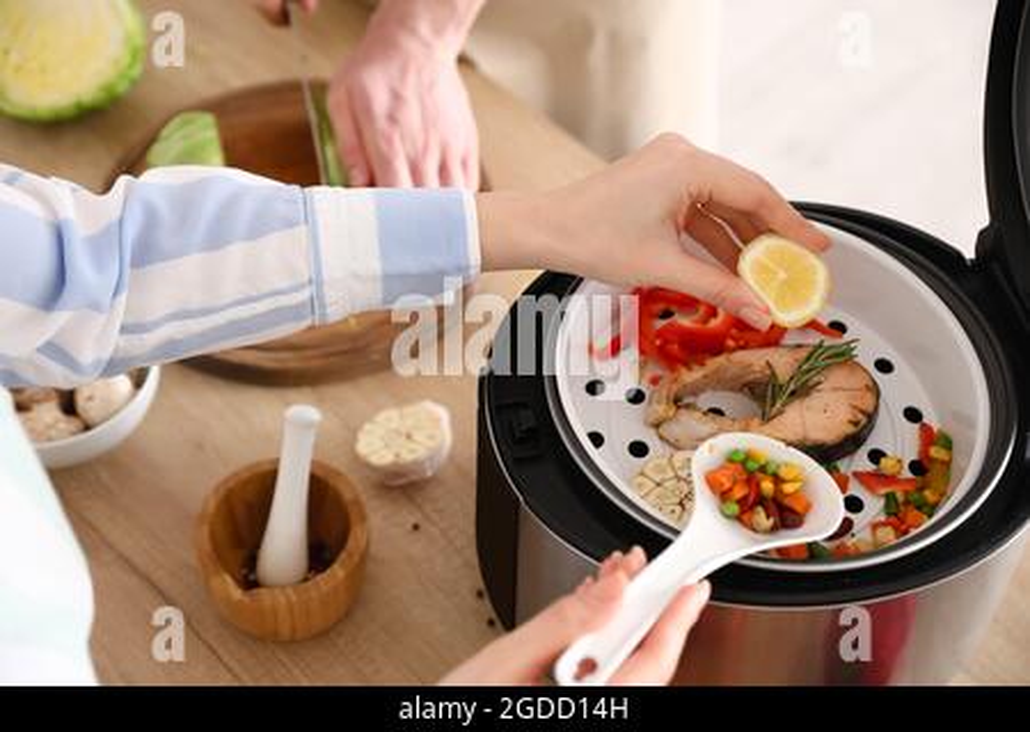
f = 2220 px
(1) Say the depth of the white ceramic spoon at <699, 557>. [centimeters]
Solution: 121.5
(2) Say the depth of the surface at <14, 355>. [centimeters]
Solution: 127.1
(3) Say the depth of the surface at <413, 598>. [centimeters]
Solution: 143.0
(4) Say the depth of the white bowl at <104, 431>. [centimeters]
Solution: 147.6
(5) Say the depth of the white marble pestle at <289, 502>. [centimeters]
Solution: 135.3
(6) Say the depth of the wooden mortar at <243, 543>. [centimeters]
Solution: 142.0
